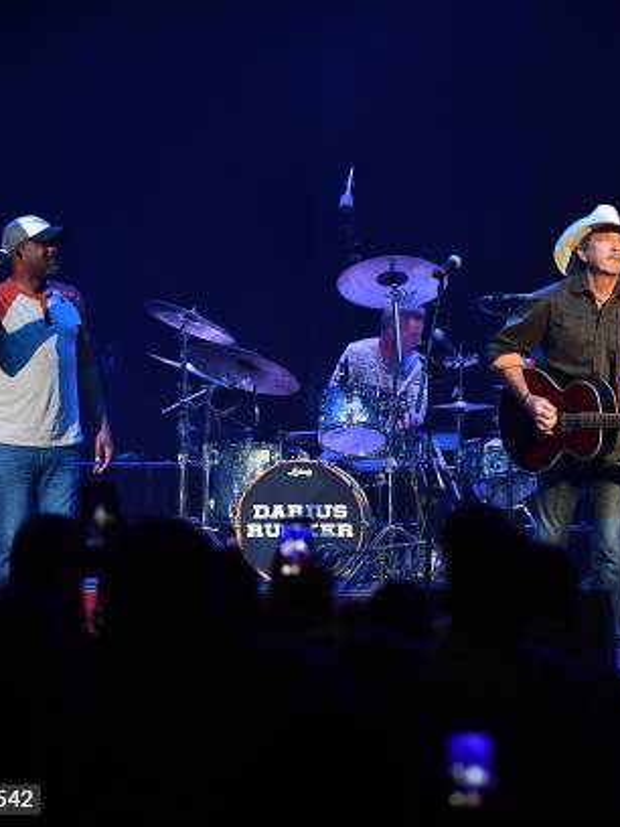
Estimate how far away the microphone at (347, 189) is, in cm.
2517.2
